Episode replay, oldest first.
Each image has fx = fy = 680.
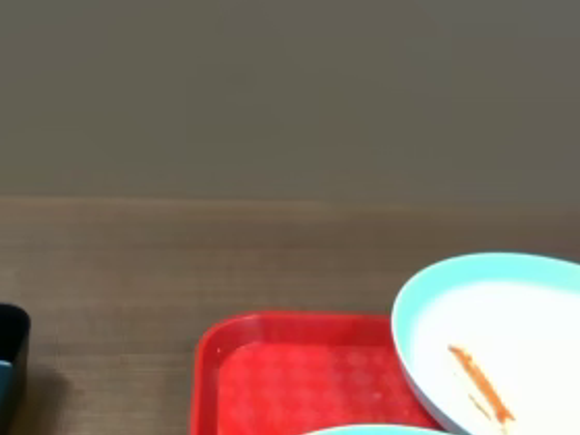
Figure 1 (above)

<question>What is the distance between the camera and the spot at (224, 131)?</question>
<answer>around 0.603 m</answer>
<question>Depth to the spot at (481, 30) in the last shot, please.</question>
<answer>around 0.593 m</answer>
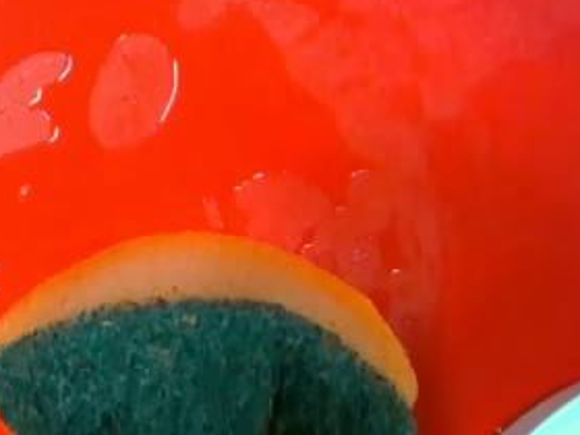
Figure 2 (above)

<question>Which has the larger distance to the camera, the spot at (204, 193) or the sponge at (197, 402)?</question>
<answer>the spot at (204, 193)</answer>
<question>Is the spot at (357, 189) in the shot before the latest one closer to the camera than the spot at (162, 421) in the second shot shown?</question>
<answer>no</answer>
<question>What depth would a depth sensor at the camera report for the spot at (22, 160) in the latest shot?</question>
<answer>around 0.158 m</answer>
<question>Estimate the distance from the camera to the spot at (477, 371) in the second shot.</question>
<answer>around 0.200 m</answer>
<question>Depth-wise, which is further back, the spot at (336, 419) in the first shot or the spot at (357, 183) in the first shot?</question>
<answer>the spot at (357, 183) in the first shot</answer>
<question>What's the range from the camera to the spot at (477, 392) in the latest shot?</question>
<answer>around 0.200 m</answer>
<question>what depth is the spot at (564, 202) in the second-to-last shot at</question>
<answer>around 0.675 m</answer>
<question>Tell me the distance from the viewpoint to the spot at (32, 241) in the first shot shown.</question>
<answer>around 0.522 m</answer>
